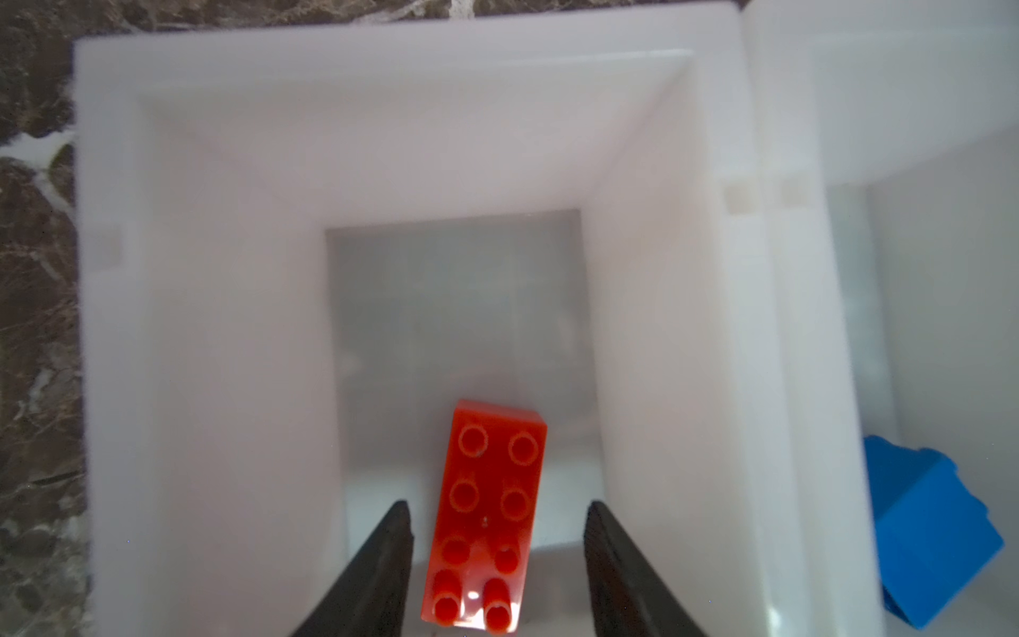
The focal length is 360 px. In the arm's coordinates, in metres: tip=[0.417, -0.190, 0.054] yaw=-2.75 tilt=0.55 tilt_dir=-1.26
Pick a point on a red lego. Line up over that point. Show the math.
Red lego: pixel (497, 436)
Spot straight below the gripper: (490, 492)
Gap right in the picture: about 0.002 m
Gap up in the picture: about 0.016 m
Picture right, in the arm's axes = (cos(yaw), sin(yaw)) = (cos(-2.75), sin(-2.75)) = (-0.924, -0.382)
Picture up, in the arm's axes = (-sin(yaw), cos(yaw)) = (0.382, -0.924)
Move = gap right * picture right + gap up * picture up = 0.002 * (-0.924, -0.382) + 0.016 * (0.382, -0.924) = (0.004, -0.016) m
Goal = tip + move = (0.417, -0.190) + (0.004, -0.016) = (0.421, -0.206) m
Distance to move = sqrt(0.004^2 + (-0.016)^2) = 0.016 m
Already lined up (within 0.02 m)? 0.016 < 0.02, so yes
